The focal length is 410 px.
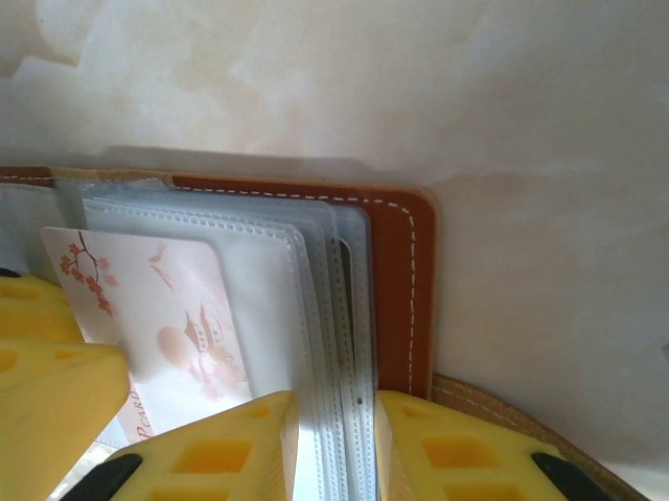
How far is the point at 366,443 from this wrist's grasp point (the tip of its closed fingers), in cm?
1.1

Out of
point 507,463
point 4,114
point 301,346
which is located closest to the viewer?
point 507,463

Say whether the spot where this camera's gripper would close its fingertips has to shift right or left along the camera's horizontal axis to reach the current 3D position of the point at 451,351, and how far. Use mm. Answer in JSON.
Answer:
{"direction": "right", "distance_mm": 23}

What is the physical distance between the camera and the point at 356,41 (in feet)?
0.214

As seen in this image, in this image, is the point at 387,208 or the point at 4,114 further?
the point at 4,114

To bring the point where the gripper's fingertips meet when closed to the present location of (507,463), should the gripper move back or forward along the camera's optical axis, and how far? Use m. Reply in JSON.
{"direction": "back", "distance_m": 0.033}

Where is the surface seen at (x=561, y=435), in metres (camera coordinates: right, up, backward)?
(0.045, -0.036, -0.081)

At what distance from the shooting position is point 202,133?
86mm

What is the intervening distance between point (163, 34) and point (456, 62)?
0.057 meters

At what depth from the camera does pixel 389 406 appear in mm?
80

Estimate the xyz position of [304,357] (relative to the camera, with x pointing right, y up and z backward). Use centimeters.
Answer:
(-0.6, -2.1, -8.4)

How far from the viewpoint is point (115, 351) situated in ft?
0.344

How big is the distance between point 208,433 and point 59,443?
0.142 feet

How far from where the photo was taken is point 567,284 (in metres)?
0.068

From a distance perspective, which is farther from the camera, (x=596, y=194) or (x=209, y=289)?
(x=209, y=289)

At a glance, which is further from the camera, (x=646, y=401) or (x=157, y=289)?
(x=157, y=289)

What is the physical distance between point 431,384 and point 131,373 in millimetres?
81

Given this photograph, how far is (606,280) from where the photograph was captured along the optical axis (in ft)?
0.214

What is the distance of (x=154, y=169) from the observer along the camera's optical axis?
97 mm

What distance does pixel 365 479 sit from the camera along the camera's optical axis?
101 mm

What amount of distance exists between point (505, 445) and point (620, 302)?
1.16 inches

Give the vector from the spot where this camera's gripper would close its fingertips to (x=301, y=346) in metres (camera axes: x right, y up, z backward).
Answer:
(-0.007, 0.017, 0.010)

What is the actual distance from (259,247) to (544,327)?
0.175 ft

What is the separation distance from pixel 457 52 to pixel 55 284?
0.129 meters

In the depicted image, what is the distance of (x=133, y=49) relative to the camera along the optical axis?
84mm

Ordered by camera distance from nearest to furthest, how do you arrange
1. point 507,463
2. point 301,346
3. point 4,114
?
point 507,463, point 301,346, point 4,114

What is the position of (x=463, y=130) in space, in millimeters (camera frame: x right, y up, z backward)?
(20, 20, -64)
